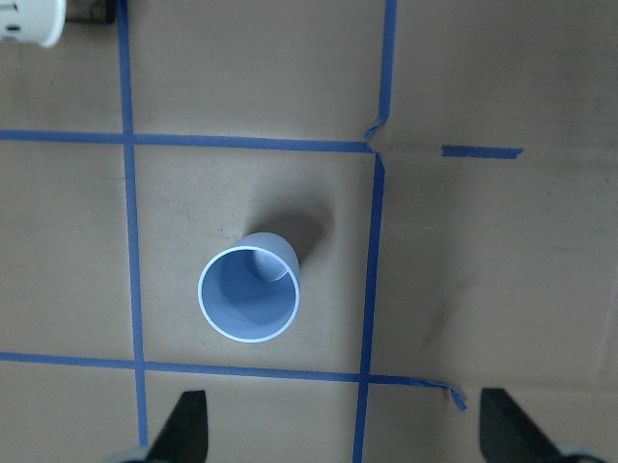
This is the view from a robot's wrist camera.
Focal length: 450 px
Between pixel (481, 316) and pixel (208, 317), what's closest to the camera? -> Pixel (208, 317)
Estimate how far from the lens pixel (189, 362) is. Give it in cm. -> ~48.1 cm
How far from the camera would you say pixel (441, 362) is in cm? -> ~46.6 cm
